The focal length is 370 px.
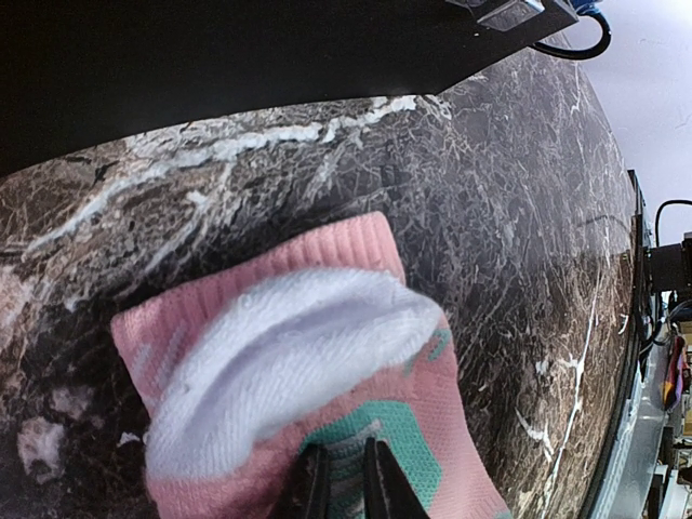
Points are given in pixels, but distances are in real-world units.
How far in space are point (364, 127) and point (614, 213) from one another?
1.200 feet

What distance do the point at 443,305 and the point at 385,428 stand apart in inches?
2.27

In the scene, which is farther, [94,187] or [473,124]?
[473,124]

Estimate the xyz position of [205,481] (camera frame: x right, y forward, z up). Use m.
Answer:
(-0.030, 0.071, -0.051)

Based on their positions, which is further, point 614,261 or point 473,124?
point 614,261

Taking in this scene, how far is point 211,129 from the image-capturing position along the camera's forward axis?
9.5 cm

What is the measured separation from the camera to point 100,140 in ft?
0.246

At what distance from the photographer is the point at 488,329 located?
0.506 ft

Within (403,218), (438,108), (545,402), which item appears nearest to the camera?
(403,218)

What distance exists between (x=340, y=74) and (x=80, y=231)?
0.268 feet

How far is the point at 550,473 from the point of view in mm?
184

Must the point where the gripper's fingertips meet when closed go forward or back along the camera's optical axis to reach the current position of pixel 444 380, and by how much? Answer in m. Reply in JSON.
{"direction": "forward", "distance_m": 0.024}

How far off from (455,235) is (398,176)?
0.036 m

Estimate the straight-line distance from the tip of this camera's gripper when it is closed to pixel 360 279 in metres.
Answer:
0.048

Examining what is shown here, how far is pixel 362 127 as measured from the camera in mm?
127

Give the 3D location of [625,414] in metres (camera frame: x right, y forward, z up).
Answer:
(0.315, 0.297, -0.168)

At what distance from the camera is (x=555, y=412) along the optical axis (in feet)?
0.625

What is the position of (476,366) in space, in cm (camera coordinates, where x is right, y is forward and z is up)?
(5.9, 14.6, -4.4)

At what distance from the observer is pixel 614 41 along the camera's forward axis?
379 millimetres

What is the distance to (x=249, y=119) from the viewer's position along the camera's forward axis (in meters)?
0.102

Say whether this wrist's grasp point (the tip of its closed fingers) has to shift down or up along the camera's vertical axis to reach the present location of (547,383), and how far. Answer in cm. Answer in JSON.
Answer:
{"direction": "down", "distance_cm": 2.0}

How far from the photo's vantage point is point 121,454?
0.070 meters

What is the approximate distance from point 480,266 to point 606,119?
1.525 ft

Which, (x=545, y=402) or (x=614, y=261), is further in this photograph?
(x=614, y=261)

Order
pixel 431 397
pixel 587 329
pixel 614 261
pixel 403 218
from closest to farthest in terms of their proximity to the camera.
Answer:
pixel 431 397 → pixel 403 218 → pixel 587 329 → pixel 614 261

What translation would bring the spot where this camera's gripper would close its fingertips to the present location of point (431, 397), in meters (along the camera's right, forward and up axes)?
(0.028, 0.019, 0.009)

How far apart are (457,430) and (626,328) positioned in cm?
34.3
